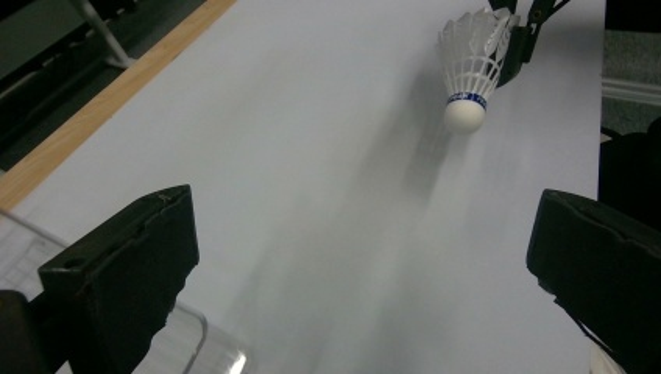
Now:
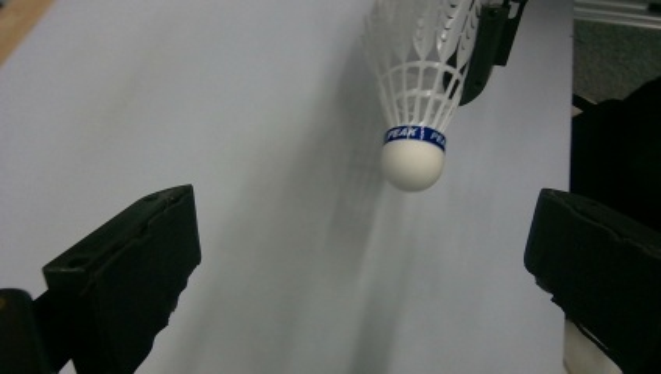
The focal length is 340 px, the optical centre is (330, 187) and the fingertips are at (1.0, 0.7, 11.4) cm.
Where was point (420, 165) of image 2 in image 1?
[469, 115]
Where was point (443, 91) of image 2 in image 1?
[486, 74]
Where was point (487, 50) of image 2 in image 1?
[515, 52]
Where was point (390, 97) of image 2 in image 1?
[452, 78]
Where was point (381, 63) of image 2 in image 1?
[447, 60]
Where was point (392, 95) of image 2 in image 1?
[453, 77]
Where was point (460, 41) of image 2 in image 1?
[498, 45]
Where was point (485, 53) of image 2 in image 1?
[514, 54]
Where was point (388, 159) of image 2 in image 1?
[449, 112]
